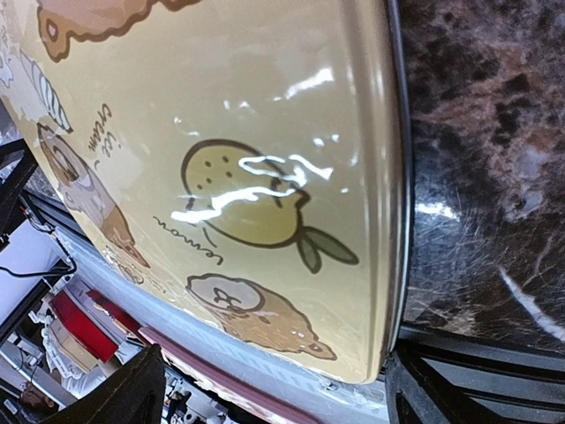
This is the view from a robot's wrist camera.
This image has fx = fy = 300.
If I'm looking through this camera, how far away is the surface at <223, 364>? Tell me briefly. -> The surface at <223, 364> is at a depth of 26.8 cm.
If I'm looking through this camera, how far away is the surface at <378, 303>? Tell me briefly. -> The surface at <378, 303> is at a depth of 6.5 cm.
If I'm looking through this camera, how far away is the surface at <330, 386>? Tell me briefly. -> The surface at <330, 386> is at a depth of 13.7 cm.
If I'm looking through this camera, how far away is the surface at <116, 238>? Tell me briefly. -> The surface at <116, 238> is at a depth of 13.1 cm.
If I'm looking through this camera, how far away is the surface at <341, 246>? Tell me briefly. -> The surface at <341, 246> is at a depth of 5.8 cm.
